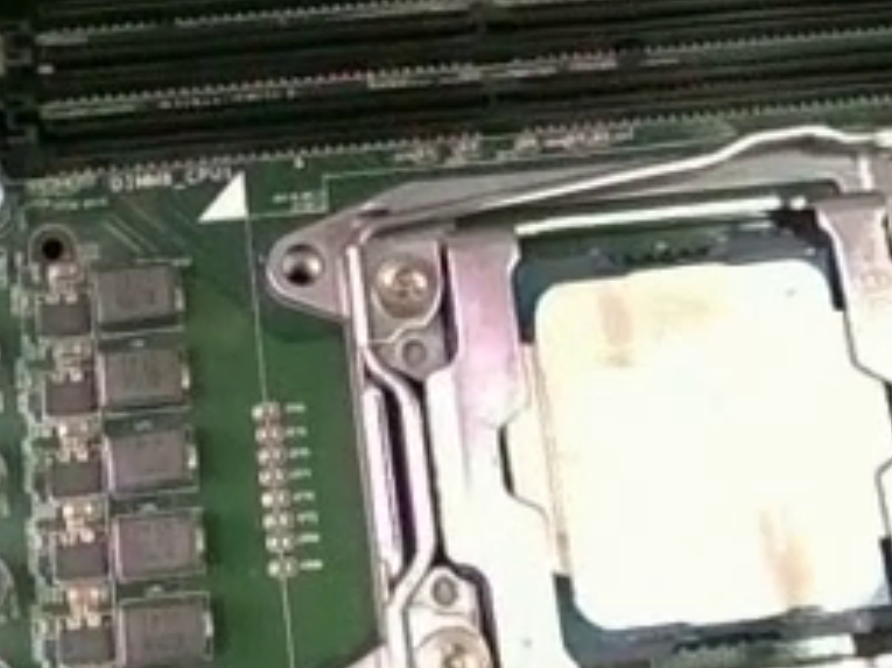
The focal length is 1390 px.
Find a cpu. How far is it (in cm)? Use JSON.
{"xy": [704, 428], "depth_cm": 17.3}
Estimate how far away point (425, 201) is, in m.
0.186
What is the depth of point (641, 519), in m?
0.170
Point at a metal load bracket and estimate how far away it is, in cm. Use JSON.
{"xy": [400, 414], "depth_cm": 17.6}
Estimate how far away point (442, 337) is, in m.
0.178
